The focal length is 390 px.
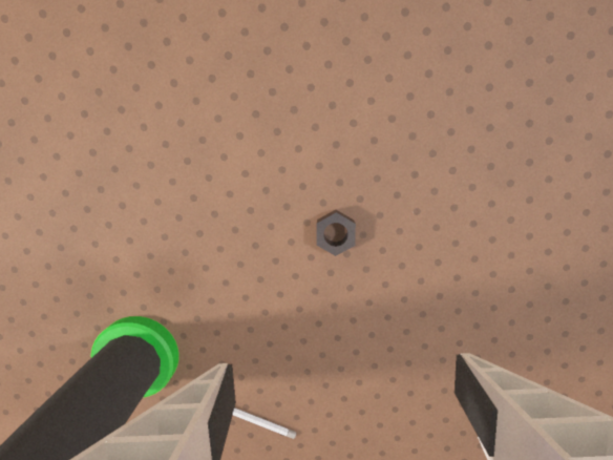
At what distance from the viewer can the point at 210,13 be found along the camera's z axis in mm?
371

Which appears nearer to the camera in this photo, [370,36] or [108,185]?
[370,36]

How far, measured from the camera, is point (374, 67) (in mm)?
374

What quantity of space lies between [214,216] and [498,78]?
31.1 centimetres

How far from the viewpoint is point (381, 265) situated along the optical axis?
416mm

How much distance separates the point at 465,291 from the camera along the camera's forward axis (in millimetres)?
418

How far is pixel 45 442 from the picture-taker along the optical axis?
0.272 m

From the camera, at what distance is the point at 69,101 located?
1.296 ft

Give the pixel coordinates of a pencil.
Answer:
[265, 423]

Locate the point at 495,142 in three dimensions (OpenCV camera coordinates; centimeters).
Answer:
(18.7, -8.7, 38.3)

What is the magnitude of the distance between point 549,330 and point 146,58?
0.501 metres

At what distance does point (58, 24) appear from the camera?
380mm

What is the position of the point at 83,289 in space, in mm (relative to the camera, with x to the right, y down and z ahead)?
(-243, 65, 438)

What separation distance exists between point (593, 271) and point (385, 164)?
0.247 metres

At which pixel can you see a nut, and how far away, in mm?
(340, 244), 398 mm

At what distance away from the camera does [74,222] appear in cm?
42.2

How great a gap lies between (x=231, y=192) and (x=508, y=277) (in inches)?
11.96
